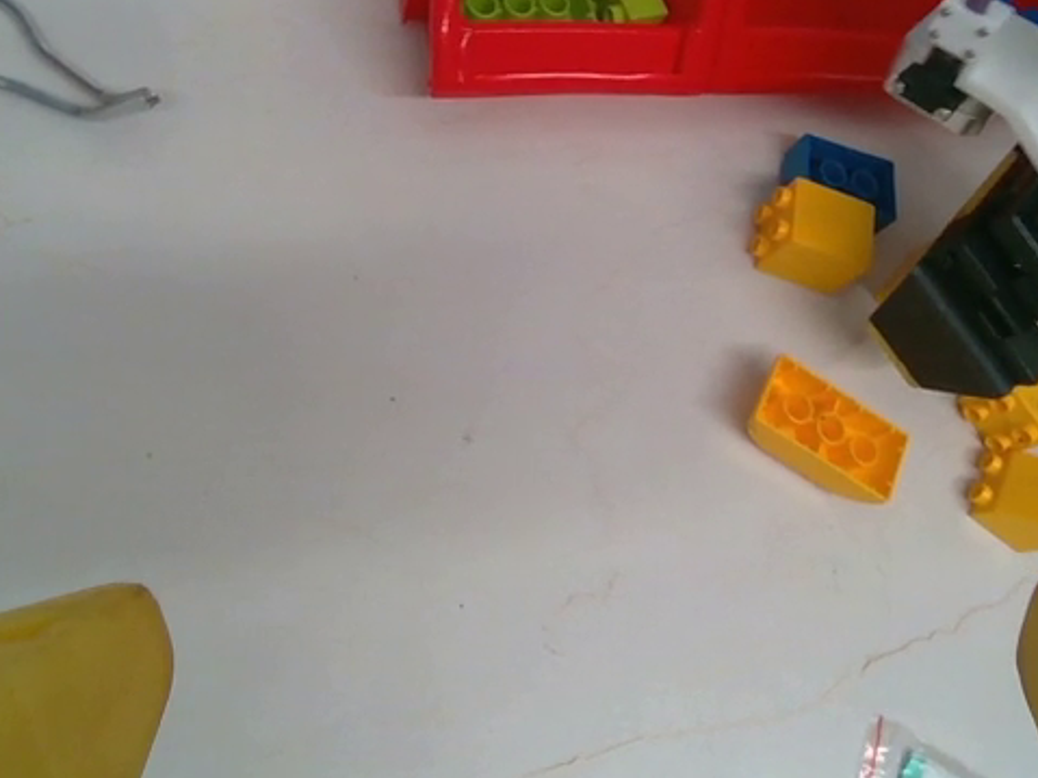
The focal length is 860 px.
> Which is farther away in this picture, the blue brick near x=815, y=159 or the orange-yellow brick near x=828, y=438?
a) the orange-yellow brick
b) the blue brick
b)
